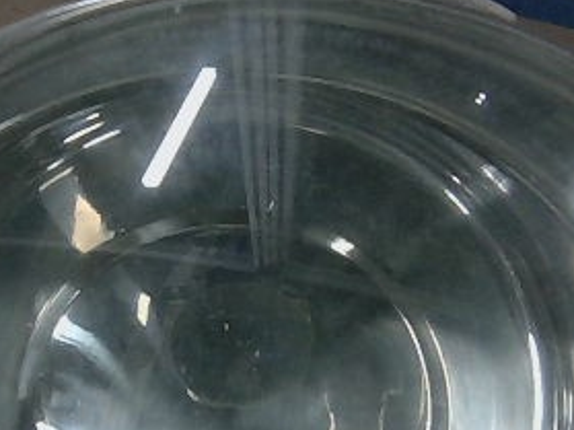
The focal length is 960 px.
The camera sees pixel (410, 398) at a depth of 0.284 meters.
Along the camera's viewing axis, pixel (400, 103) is 0.201 meters out.
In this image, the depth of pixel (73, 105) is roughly 0.193 meters.
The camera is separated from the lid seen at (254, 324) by 0.288 meters.
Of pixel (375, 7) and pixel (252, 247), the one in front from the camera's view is pixel (375, 7).
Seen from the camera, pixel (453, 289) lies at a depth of 0.274 meters.
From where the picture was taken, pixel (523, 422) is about 0.271 meters away.
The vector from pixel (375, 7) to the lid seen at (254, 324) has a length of 0.127 meters.
